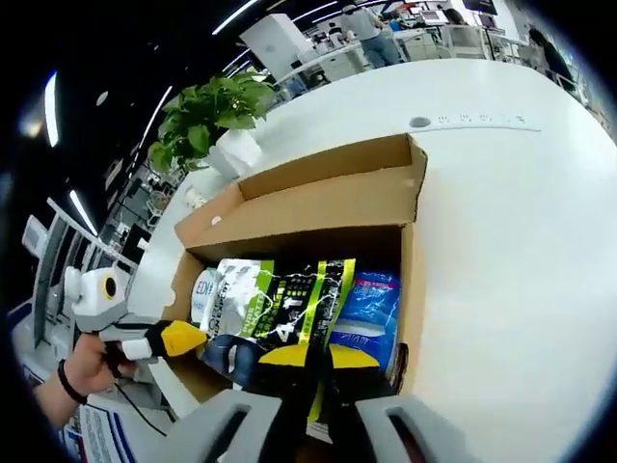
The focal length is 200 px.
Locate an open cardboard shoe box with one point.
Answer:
[318,206]

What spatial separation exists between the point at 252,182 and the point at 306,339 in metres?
0.288

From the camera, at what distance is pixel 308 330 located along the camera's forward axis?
0.123 meters

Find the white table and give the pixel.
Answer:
[510,213]

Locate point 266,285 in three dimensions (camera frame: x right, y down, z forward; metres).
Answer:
(-0.042, 0.030, 0.163)

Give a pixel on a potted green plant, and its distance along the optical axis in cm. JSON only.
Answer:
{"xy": [218, 116], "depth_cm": 35.5}

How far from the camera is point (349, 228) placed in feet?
0.401

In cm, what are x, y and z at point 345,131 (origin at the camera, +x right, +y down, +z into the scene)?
(5.7, -23.7, 35.8)

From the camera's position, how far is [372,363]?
0.084m

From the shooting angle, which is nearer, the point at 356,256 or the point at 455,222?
the point at 356,256

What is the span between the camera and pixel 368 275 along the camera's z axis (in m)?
0.135

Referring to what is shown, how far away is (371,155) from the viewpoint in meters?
0.225

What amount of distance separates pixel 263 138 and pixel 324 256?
64.0 centimetres

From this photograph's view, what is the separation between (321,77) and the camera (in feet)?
9.799

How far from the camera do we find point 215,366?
0.469ft

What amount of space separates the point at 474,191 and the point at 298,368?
0.235 meters

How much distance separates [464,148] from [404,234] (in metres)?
0.227

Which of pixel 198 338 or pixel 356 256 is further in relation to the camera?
pixel 198 338

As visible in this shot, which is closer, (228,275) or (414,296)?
(414,296)

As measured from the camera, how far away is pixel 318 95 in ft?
2.069
